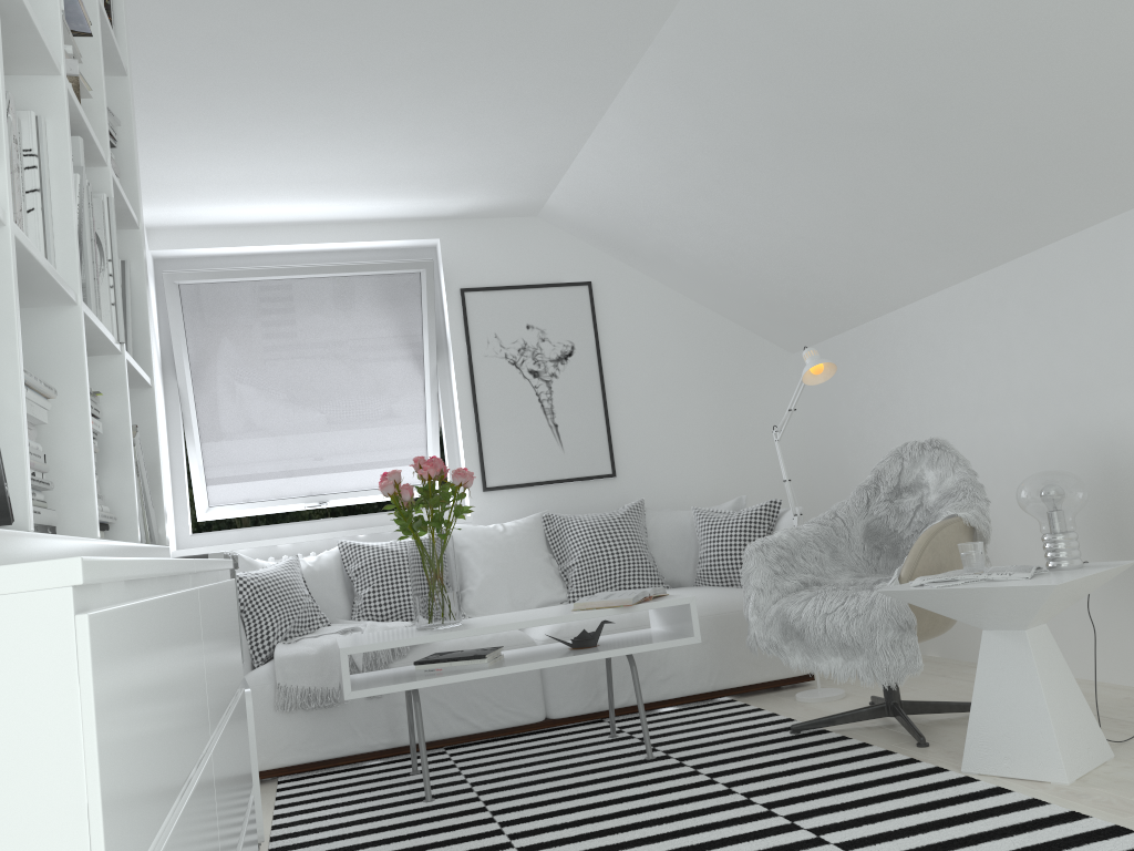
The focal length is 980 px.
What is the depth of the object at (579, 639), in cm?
348.0
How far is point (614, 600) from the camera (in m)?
3.471
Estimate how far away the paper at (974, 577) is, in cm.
273.9
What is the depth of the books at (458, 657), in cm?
338.1
